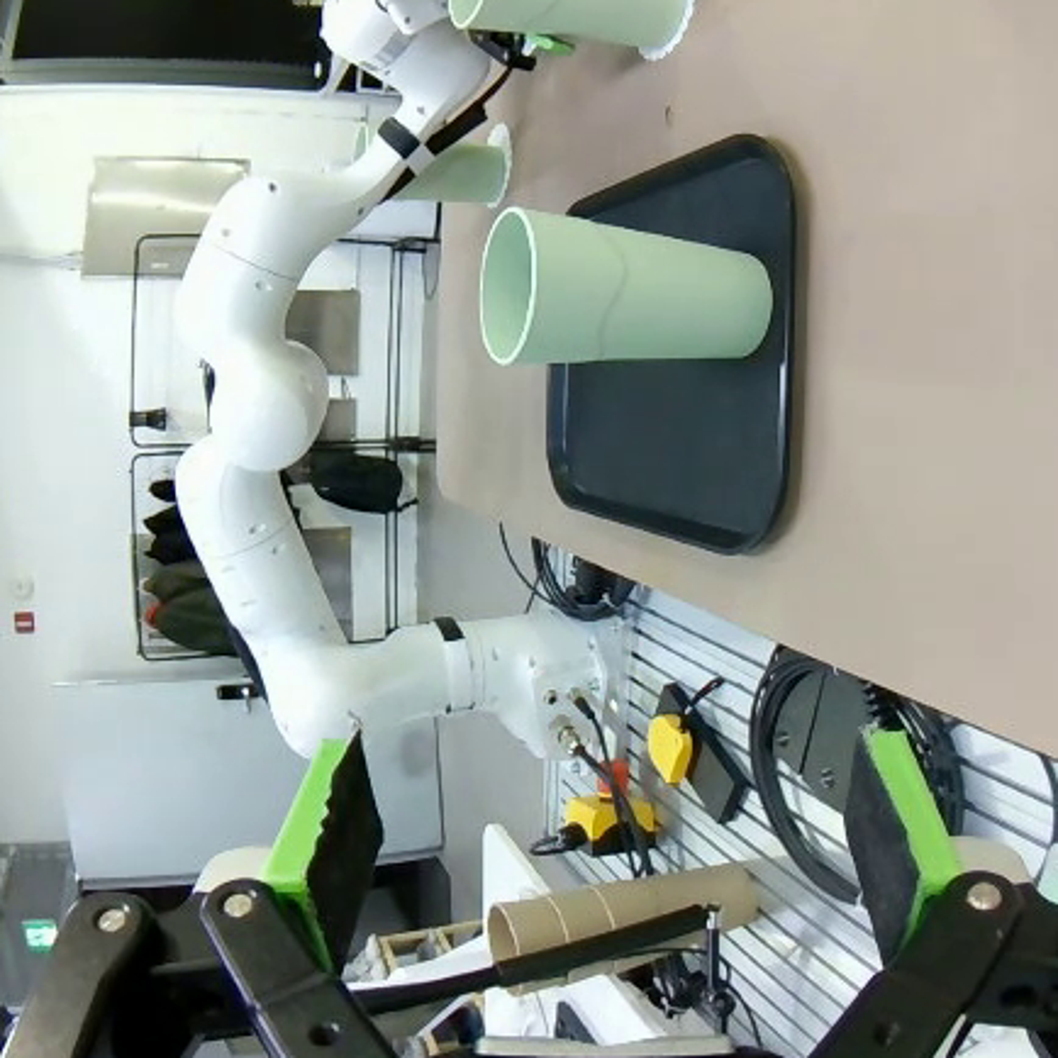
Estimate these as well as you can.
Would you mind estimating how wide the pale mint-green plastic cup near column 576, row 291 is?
That'd be about 7cm.
